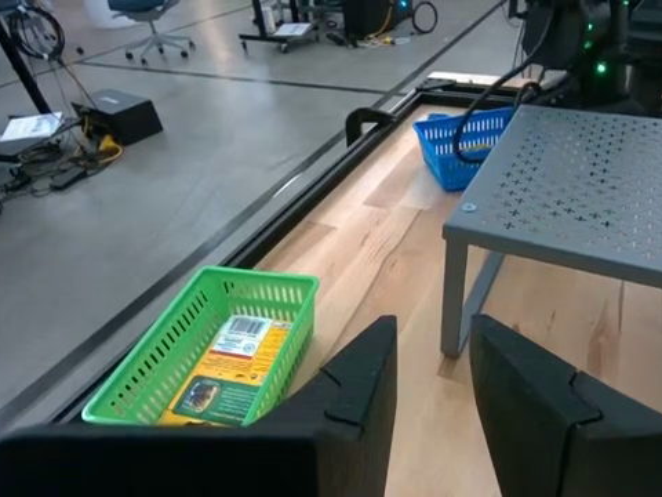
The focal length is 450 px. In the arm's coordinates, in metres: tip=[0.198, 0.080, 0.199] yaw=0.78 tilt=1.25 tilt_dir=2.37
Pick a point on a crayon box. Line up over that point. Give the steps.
Crayon box: at (232, 362)
Going straight down, the gripper lands: below the picture
Offset right in the picture ≈ -0.153 m
Offset up in the picture ≈ 0.146 m
Picture right, in the arm's axes = (cos(yaw), sin(yaw)) = (cos(0.78), sin(0.78)) = (0.711, 0.703)
Picture up, in the arm's axes = (-sin(yaw), cos(yaw)) = (-0.703, 0.711)
Move = offset right × picture right + offset up × picture up = -0.153 × (0.711, 0.703) + 0.146 × (-0.703, 0.711) = (-0.211, -0.004) m
Goal = tip + move = (0.198, 0.080) + (-0.211, -0.004) = (-0.013, 0.076) m
Length of the move = √((-0.211)² + (-0.004)²) = 0.211 m
Lined up to begin with (within 0.02 m)? 0.211 ≥ 0.02, so no
